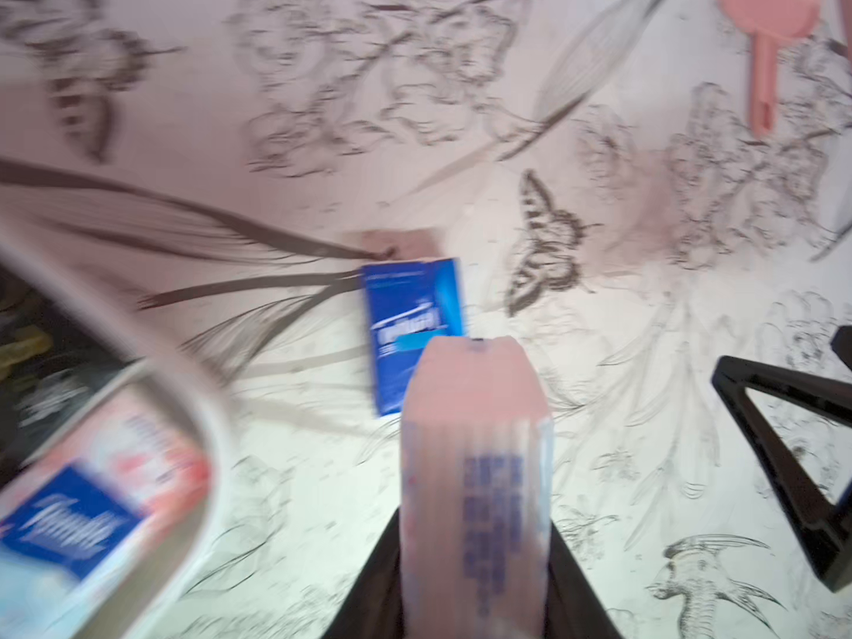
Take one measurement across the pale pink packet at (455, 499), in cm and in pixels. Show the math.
Real size ≈ 2.6 cm
Opposite edges: (400, 499), (550, 501)
Apparent size = √((550 − 400)² + (501 − 499)²) = 150 px
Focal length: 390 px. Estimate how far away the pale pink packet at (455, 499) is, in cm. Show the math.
Distance from the camera = focal length × real size ÷ apparent size = 390 × 2.6 ÷ 150 = 6.8 cm
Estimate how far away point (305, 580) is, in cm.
20.7
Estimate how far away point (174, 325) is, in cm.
19.0
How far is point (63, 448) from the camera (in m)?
0.139
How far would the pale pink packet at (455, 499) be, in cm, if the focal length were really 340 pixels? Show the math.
Distance from the camera = focal length × real size ÷ apparent size = 340 × 2.6 ÷ 150 = 5.9 cm
